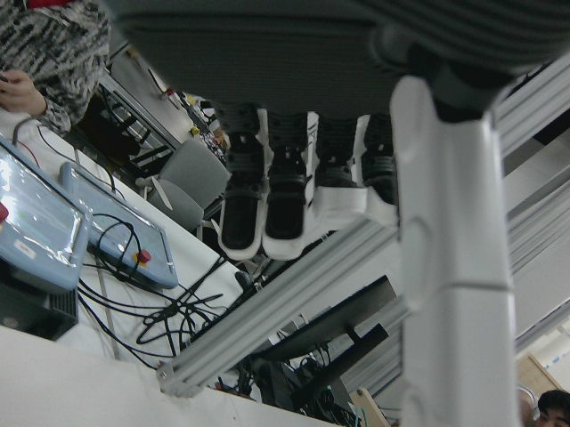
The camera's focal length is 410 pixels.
Is the spot at [286, 281] located more distant from the camera compared to the spot at [245, 52]?
(1) Yes (2) No
1
For this image, is the camera closer to the spot at [80, 253] or not, when compared with the spot at [385, 192]?
(1) Yes (2) No
2
distance camera the spot at [508, 374]
(1) 106 millimetres (2) 177 millimetres (3) 63 millimetres (4) 296 millimetres
3
How much more remote from the camera is the spot at [512, 139] than the spot at [9, 261]?
(1) 367 millimetres (2) 201 millimetres (3) 111 millimetres
3
how far the spot at [80, 253] from the spot at [245, 52]
(1) 554 millimetres (2) 258 millimetres
1
Using depth, how far is the spot at [512, 139] from the spot at [286, 281]?
(1) 360 millimetres (2) 749 millimetres
1
The spot at [385, 192] is how far from the spot at [508, 374]?
(1) 24 millimetres (2) 49 millimetres (3) 102 millimetres (4) 11 millimetres
3
